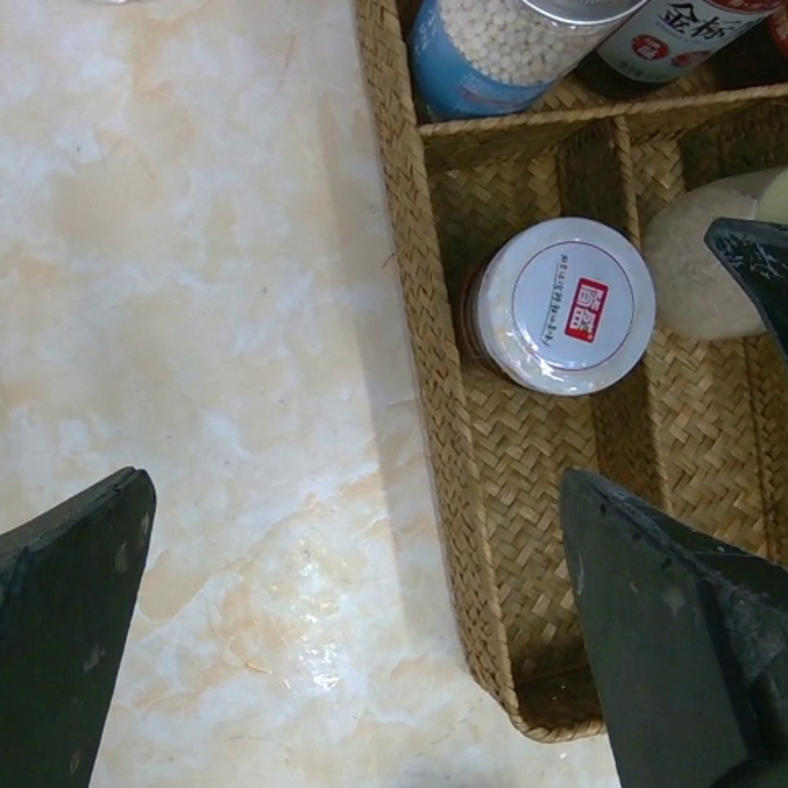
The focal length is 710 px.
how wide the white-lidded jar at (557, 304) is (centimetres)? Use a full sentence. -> Width-wise, the white-lidded jar at (557, 304) comes in at 6.4cm.
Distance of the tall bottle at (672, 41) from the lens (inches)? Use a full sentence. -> Measured from the camera, the tall bottle at (672, 41) is 11.0in away.
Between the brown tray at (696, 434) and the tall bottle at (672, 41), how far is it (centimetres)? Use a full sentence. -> Measured in 3D, the distance from the tall bottle at (672, 41) to the brown tray at (696, 434) is 18.3cm.
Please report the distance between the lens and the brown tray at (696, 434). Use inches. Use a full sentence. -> The estimated depth of the brown tray at (696, 434) from the camera is 14.0in.
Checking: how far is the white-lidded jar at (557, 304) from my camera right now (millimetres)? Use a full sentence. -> The camera is separated from the white-lidded jar at (557, 304) by 243mm.
